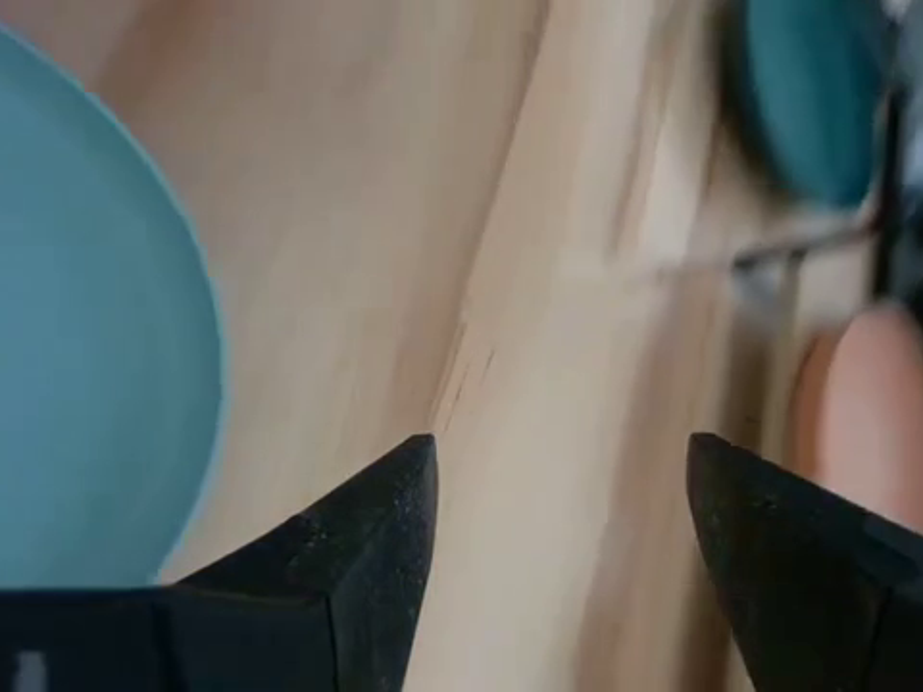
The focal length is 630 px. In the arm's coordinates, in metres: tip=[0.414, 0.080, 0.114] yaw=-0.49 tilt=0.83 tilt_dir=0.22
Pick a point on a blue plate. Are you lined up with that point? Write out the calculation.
Blue plate: at (60, 329)
Where the gripper would land if lowered vertically: (301, 444)
Error right in the picture: about -0.068 m
Error up in the picture: about 0.030 m
Picture right, in the arm's axes = (cos(yaw), sin(yaw)) = (cos(-0.49), sin(-0.49)) = (0.882, -0.471)
Picture up, in the arm's axes = (-sin(yaw), cos(yaw)) = (0.471, 0.882)
Move = error right * picture right + error up * picture up = -0.068 * (0.882, -0.471) + 0.030 * (0.471, 0.882) = (-0.046, 0.058) m
Goal = tip + move = (0.414, 0.080) + (-0.046, 0.058) = (0.368, 0.138) m
Length of the move = sqrt((-0.046)^2 + 0.058^2) = 0.074 m
Lined up (within 0.02 m)? 0.074 >= 0.02, so no
